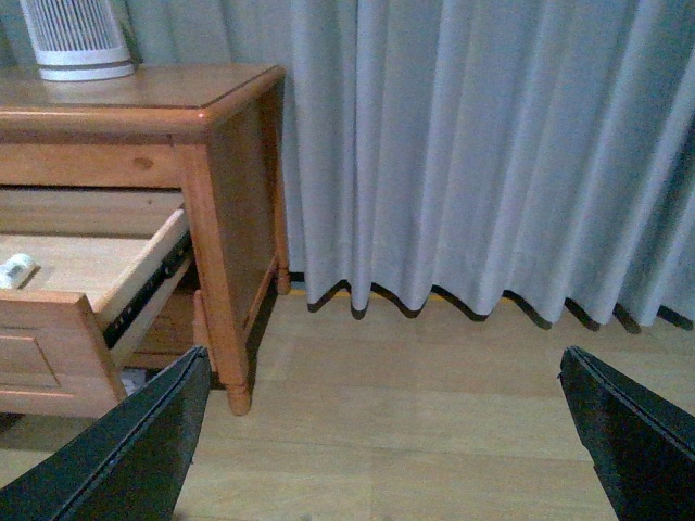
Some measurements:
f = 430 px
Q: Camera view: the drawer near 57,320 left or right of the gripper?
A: left
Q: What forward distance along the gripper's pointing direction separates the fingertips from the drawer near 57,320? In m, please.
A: approximately 0.185m
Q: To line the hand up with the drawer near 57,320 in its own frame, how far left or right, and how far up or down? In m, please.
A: 0.230m to the left, 0.130m down
